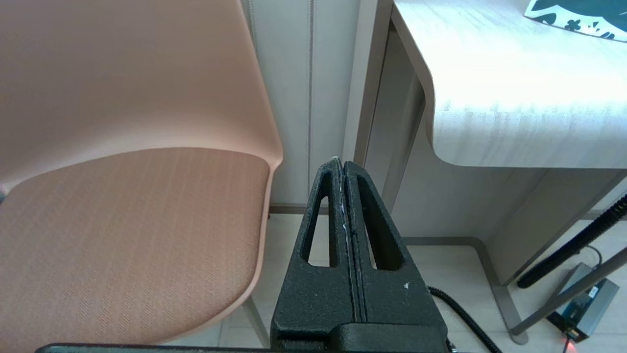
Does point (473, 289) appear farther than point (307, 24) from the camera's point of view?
Yes

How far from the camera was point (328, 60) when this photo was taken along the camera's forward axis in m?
0.691

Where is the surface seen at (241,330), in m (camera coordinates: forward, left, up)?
(0.828, 0.184, -0.389)

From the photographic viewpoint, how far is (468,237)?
1.105 m

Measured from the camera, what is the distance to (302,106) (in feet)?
2.580

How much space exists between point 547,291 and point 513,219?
257mm

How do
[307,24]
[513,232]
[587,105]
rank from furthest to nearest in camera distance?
1. [513,232]
2. [307,24]
3. [587,105]

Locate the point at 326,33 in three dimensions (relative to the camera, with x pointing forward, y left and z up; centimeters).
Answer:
(64.1, -2.8, 29.4)

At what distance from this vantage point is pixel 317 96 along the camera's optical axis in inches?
30.08

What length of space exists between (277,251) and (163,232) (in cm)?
59.4

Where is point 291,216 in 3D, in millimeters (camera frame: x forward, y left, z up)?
(1115, 75, -127)

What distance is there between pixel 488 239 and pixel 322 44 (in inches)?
33.89

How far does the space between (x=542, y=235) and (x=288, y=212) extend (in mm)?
743

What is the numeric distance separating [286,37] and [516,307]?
3.278 feet

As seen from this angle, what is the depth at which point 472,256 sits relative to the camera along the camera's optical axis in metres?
1.072

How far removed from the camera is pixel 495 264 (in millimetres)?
1042

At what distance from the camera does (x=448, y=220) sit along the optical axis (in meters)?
1.024

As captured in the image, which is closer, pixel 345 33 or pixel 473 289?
pixel 345 33

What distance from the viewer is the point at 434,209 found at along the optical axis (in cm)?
98.1

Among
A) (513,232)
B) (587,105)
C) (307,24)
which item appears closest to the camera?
(587,105)

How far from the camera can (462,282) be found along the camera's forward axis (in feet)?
3.351

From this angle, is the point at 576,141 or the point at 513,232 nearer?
the point at 576,141

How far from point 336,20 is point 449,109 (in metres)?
0.454
